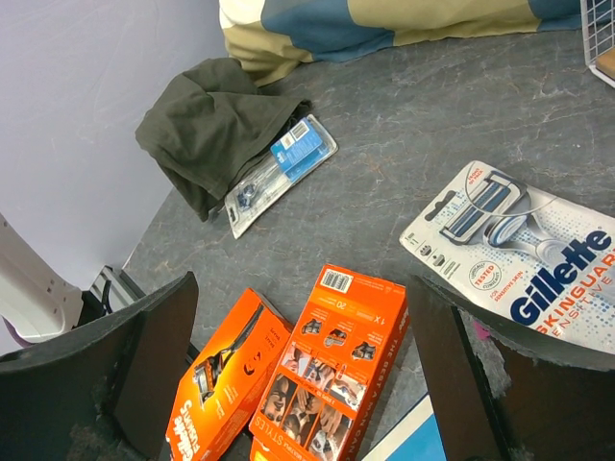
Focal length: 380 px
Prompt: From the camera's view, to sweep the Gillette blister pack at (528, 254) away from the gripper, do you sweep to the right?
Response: yes

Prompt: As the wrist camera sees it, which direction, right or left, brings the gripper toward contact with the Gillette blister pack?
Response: right

